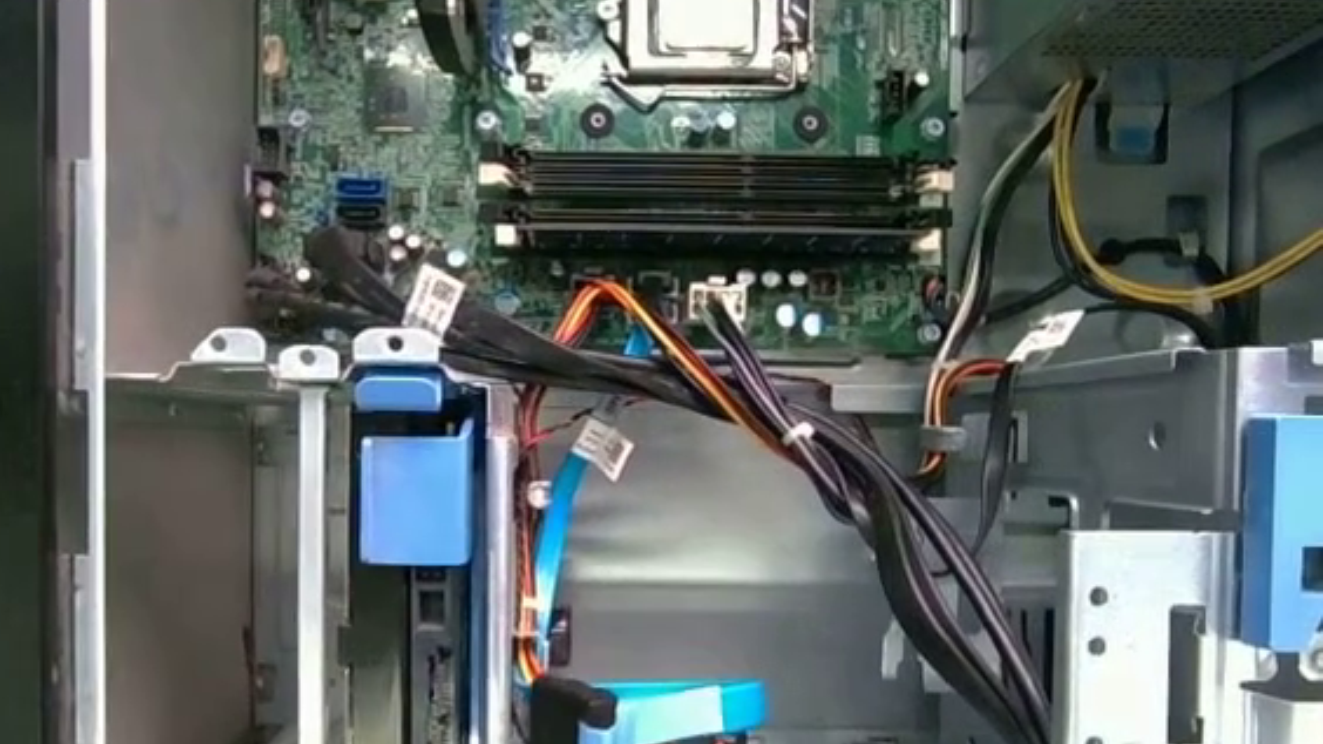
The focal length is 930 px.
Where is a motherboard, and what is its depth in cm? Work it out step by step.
Position in the image: (669, 90)
Edge pixels: (259, 123), (948, 123)
Span in pixels = 948 - 259 = 689 px
Physical span: about 24.3 cm
Distance = focal length * physical span / span in pixels = 930 * 24.3 / 689 = 32.8 cm
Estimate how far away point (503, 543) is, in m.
0.203
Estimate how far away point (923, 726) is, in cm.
34.7
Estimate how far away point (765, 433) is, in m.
0.274
